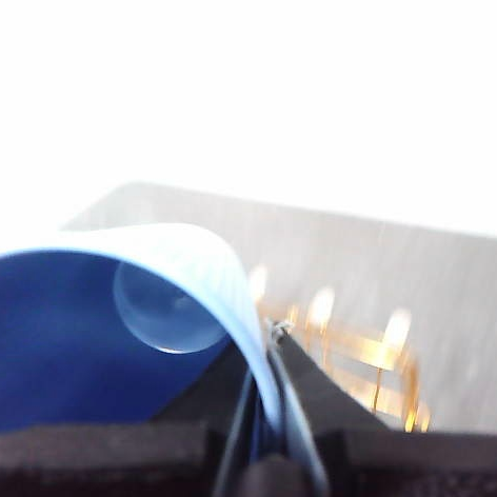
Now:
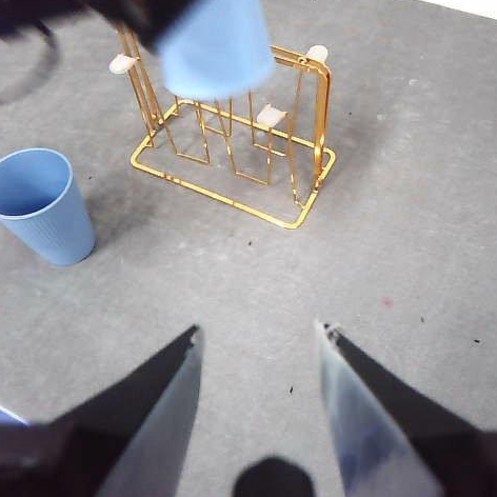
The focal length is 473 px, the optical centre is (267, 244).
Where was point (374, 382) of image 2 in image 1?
on the gripper
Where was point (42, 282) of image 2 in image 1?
out of view
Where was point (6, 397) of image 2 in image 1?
out of view
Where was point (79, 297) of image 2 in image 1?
out of view
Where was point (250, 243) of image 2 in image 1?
out of view
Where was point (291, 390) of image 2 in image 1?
out of view
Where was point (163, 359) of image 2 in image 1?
on the gripper
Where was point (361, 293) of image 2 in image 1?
out of view
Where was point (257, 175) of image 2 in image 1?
hidden
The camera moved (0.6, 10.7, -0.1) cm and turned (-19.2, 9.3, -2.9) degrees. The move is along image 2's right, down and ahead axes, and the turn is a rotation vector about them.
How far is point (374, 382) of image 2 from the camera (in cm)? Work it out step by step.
In image 1: it moves with the camera, so can't triangulate
Depth ≈ 9.7 cm
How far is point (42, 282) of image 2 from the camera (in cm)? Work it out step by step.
In image 1: out of view, so can't triangulate
Depth ≈ 49.7 cm
